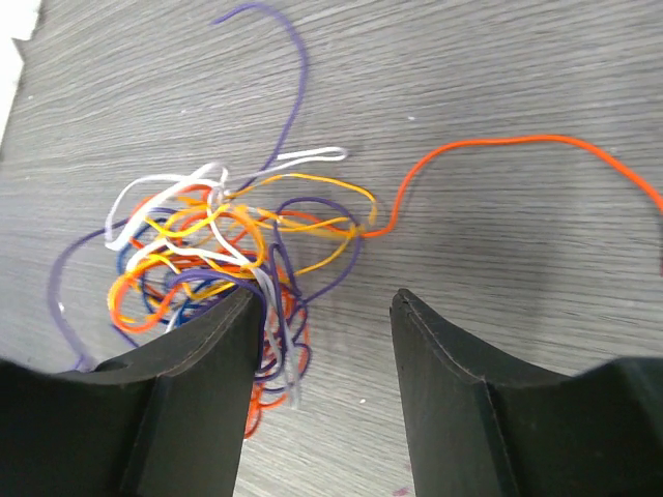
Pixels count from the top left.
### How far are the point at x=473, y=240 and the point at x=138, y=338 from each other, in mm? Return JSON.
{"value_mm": 249}

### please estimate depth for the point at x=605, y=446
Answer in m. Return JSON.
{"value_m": 0.039}

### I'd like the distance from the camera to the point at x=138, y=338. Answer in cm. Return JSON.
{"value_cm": 29.2}

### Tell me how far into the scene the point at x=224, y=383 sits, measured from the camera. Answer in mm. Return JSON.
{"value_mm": 100}

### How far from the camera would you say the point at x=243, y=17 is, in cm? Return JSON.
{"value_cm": 20.4}

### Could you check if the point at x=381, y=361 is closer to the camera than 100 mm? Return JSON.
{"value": false}

